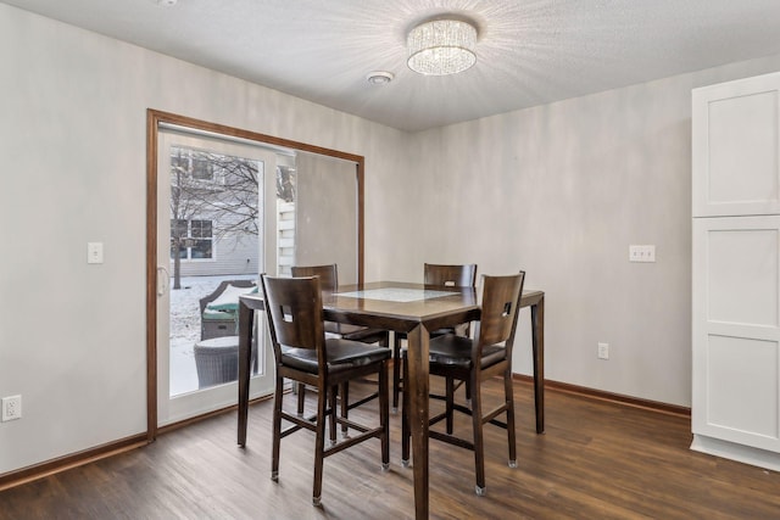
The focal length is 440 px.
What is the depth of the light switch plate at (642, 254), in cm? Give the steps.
Opposite edges: (628, 253), (655, 253)
Actual span ≈ 19.7 cm
Span in the image = 655 - 628 = 27 px
Depth = focal length * actual span / span in the image = 440 * 19.7 / 27 = 321.0 cm
